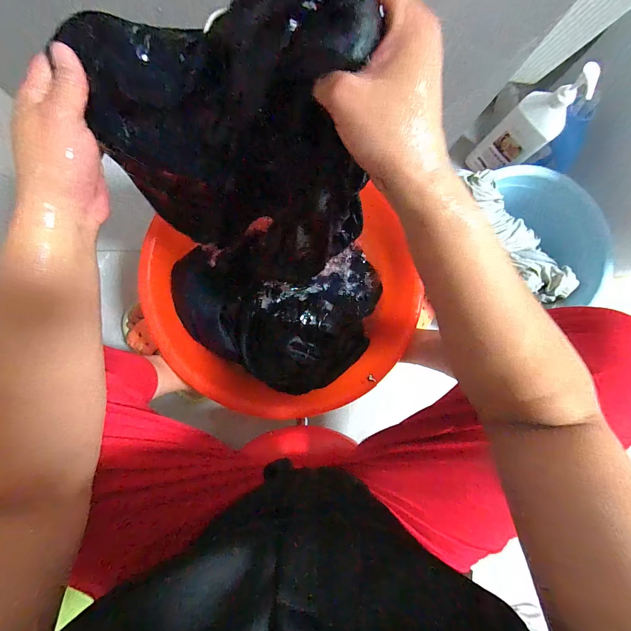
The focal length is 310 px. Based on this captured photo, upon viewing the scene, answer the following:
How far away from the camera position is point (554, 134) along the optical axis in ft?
2.02

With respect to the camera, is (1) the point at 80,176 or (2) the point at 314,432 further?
(2) the point at 314,432

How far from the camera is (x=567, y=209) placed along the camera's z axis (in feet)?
2.25

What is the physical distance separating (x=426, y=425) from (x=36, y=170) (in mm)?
446

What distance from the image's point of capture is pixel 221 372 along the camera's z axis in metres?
0.56

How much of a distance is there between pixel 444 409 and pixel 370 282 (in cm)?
35.8

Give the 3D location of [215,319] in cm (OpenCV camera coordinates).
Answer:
(-18.2, 0.7, 56.7)

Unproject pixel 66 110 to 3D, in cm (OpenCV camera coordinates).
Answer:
(-17.1, -14.1, 21.3)

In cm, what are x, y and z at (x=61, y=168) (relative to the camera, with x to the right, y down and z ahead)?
(-17.9, -10.4, 21.9)

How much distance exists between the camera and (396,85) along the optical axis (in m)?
0.17

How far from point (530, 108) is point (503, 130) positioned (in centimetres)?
6.2

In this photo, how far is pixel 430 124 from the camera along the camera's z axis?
0.603 feet

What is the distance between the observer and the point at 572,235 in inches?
26.97

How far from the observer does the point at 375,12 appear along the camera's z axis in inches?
6.69

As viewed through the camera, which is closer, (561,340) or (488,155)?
(561,340)

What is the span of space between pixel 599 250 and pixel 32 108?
0.89 metres

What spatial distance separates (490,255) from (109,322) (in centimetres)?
76.4

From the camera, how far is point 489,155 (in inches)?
28.41

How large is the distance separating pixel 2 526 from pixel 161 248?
456 millimetres

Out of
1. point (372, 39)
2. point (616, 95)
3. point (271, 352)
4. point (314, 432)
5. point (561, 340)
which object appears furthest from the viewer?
point (616, 95)

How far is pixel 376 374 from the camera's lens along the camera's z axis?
0.58 meters

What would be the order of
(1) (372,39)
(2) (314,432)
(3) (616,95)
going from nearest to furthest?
(1) (372,39)
(2) (314,432)
(3) (616,95)

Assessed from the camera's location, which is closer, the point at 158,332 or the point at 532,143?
the point at 158,332
